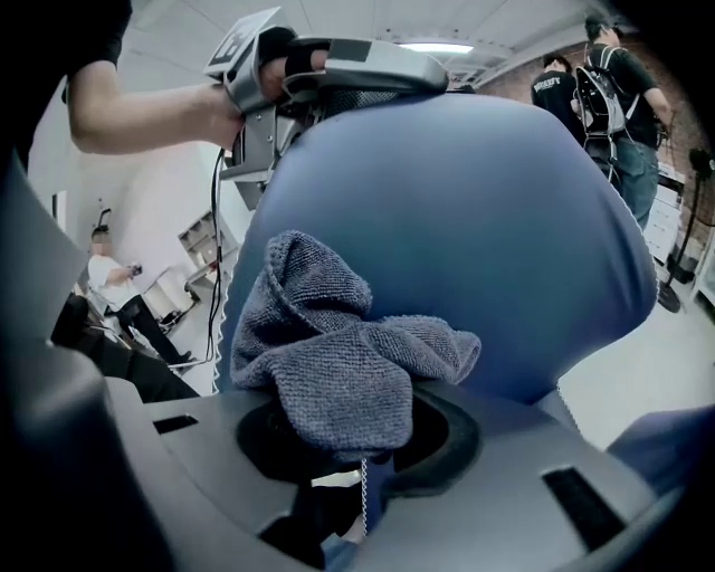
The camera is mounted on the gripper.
What's the z-distance of the point at (226, 257) from the camera? I need it in m.

1.80

What distance separates the point at (230, 265) from the camera? I need it in m.

1.85

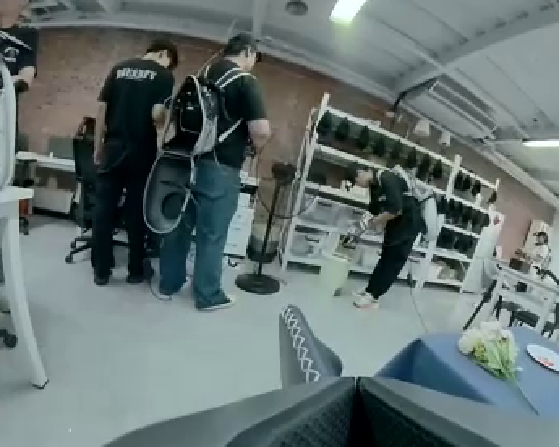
What's the z-distance of the point at (512, 76) from the camera? I need it in m.

1.87

What distance separates the point at (148, 198) from the camera? I need it in m.

1.71

